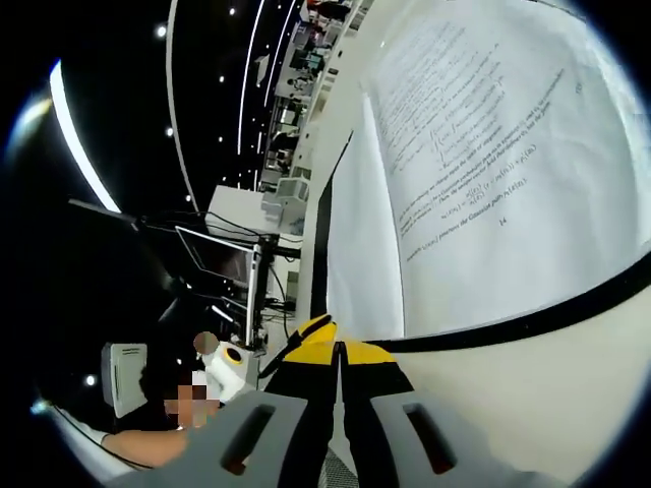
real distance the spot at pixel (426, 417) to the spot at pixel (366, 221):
174 mm
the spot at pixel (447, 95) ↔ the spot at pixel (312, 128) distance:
2612 mm
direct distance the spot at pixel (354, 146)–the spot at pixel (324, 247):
174 mm
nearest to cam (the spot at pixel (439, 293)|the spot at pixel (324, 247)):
the spot at pixel (439, 293)
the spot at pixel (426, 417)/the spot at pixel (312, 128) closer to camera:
the spot at pixel (426, 417)
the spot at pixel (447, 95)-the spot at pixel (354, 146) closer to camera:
the spot at pixel (447, 95)
